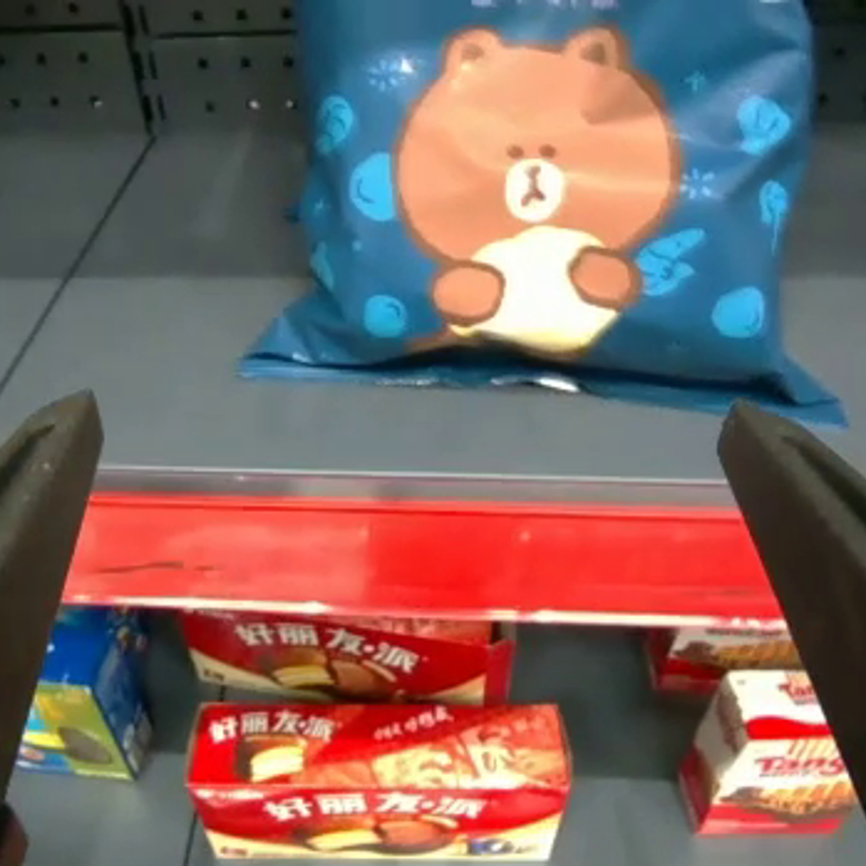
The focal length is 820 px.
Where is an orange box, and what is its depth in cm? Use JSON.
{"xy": [321, 780], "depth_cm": 51.9}
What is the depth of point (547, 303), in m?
0.26
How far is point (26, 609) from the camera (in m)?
0.10
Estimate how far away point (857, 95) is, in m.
0.45
